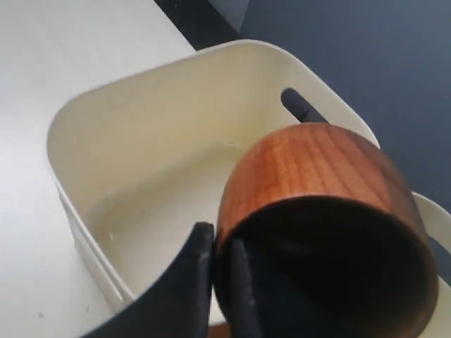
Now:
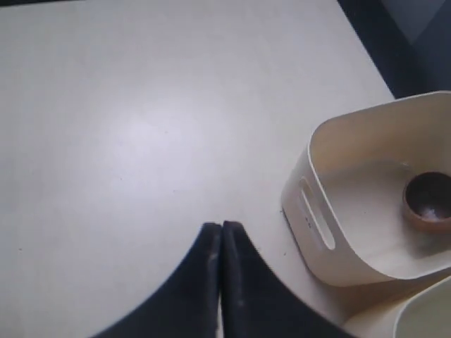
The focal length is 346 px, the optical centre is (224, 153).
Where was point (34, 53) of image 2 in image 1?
out of view
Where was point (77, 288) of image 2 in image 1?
out of view
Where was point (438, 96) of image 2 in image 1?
[240, 50]
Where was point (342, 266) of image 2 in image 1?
hidden
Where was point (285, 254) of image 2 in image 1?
[85, 309]
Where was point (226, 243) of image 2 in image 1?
on the gripper
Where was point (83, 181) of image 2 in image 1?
out of view
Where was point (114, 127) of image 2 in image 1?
out of view
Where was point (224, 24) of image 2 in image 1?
out of view
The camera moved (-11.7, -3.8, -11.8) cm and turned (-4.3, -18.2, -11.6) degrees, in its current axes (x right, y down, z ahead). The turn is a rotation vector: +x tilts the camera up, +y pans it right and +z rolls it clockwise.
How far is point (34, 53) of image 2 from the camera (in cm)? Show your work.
In image 1: out of view, so can't triangulate
Estimated depth ≈ 55.5 cm
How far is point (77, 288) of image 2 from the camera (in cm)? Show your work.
In image 1: out of view, so can't triangulate
Estimated depth ≈ 40.8 cm
